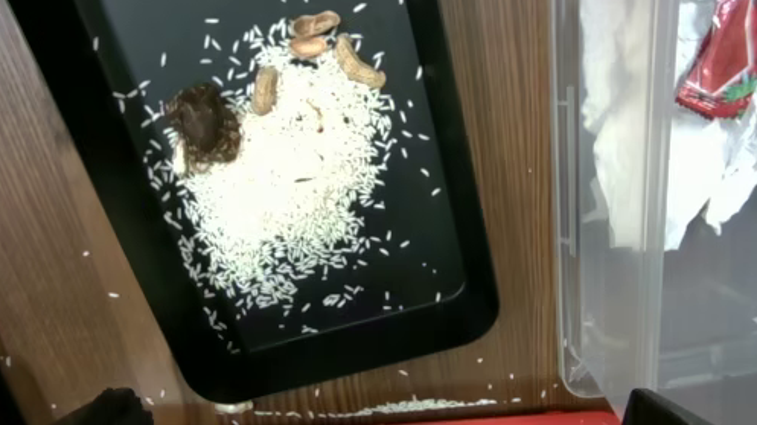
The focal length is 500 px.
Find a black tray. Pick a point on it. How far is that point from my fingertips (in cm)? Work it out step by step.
Where the fingertips would meet: pixel (381, 414), depth ~ 9.5 cm
Black tray: pixel (139, 9), depth ~ 25.7 cm
Forward = object depth - fingertip depth = 25.7 - 9.5 = 16.2 cm
Right of the fingertips ~ -12.8 cm
Down from the fingertips ~ -15.4 cm
Straight-line distance = sqrt(forward**2 + right**2 + down**2) = sqrt(16.2**2 + (-12.8)**2 + (-15.4)**2) = 25.8 cm
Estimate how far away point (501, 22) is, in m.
0.27
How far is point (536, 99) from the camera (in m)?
0.28
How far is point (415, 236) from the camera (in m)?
0.30
